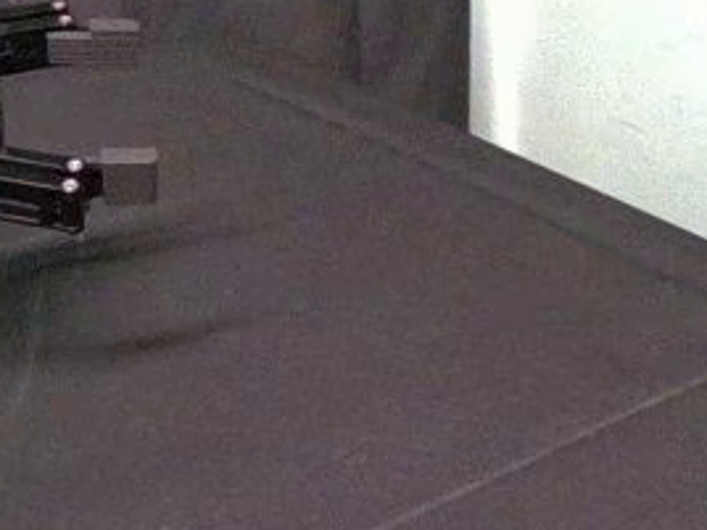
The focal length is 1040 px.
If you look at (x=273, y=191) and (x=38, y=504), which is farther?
(x=273, y=191)

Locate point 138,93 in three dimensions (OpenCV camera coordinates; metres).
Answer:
(-0.150, -0.118, 0.744)

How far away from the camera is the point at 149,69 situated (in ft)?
2.617

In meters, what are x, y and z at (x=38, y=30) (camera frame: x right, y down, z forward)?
(-0.117, -0.086, 0.397)

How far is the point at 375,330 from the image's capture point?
1.421 ft

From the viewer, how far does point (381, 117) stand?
2.241 ft

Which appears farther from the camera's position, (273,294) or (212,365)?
(273,294)

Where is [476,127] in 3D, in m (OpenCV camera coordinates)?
(0.127, -0.140, 1.096)

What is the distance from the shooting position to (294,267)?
49.0 centimetres

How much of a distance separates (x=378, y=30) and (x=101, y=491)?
2.164ft

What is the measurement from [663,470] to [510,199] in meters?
0.241

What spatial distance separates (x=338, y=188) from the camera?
57.8 centimetres

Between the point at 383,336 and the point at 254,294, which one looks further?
the point at 254,294

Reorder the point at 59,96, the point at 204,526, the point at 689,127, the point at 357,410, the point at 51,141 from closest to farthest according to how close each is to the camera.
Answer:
the point at 204,526
the point at 357,410
the point at 51,141
the point at 59,96
the point at 689,127

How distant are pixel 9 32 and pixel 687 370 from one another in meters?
0.286

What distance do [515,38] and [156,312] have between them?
0.674 meters

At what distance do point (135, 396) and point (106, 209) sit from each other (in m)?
0.190

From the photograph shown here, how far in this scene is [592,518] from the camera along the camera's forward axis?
0.321 meters

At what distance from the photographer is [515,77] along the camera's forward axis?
3.442 ft

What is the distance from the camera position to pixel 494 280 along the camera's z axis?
47.3cm

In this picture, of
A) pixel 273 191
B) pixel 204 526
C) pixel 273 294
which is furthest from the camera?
pixel 273 191

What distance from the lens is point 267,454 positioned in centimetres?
35.7

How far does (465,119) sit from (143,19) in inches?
12.83
